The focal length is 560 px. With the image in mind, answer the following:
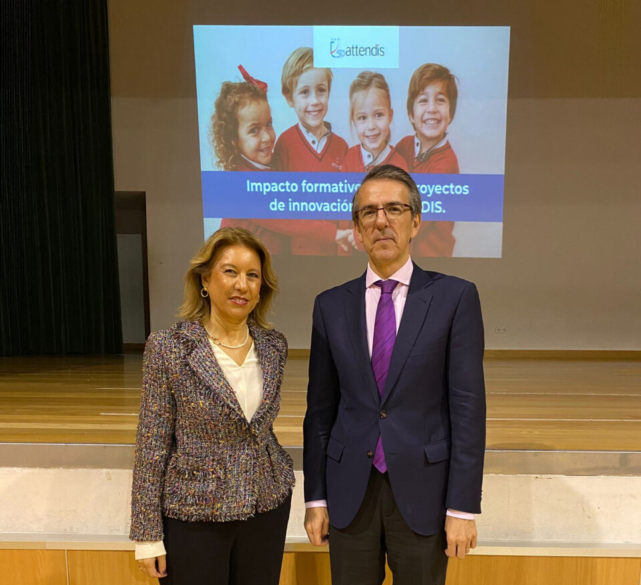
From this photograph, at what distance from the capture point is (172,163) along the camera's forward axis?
5.32 m

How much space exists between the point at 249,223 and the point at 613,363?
3.61 m

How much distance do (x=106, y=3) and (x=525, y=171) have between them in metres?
4.23

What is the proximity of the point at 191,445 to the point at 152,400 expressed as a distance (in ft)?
0.48

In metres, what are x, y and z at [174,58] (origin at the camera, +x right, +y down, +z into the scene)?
(-1.36, -2.18, 5.20)

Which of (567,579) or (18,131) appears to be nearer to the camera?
(567,579)

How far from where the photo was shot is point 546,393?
3703mm

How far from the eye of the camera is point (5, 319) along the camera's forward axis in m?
5.59

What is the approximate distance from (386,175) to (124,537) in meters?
1.74

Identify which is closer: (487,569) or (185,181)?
(487,569)

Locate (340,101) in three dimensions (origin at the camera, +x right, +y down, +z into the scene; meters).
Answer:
(0.17, -1.69, 4.95)

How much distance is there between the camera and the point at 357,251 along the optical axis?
17.2ft

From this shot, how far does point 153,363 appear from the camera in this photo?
51.6 inches

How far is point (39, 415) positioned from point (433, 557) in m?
2.42

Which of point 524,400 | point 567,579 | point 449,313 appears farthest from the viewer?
point 524,400

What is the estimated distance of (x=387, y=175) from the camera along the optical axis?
1.32 m

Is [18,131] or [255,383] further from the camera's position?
[18,131]

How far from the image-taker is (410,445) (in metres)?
1.32

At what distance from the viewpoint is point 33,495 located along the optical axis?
2256mm

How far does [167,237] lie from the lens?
17.7 ft

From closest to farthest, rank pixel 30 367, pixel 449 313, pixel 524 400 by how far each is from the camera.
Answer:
pixel 449 313 < pixel 524 400 < pixel 30 367

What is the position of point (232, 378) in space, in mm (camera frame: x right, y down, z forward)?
(-218, 212, 1376)

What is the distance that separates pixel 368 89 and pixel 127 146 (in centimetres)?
235
